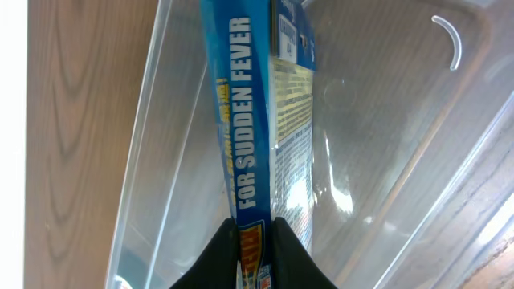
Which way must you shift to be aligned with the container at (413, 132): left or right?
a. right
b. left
a. right

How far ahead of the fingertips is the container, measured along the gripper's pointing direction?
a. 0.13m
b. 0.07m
b. 0.07m

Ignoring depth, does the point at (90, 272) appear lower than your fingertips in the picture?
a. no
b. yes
b. yes

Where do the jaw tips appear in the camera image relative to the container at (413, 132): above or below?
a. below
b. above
a. below

